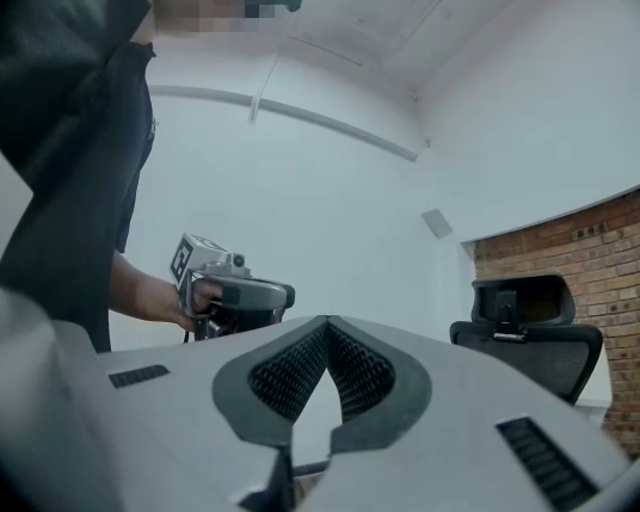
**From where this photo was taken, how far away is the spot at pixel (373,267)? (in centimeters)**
Approx. 99.9 cm.

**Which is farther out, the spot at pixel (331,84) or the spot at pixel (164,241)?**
The spot at pixel (331,84).

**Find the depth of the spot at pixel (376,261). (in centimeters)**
Approx. 101.3 cm.

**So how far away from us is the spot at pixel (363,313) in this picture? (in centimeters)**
Approx. 94.5 cm.

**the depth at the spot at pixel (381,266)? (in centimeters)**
Approx. 101.8 cm.

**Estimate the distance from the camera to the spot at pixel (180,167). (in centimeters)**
Approx. 72.9 cm.

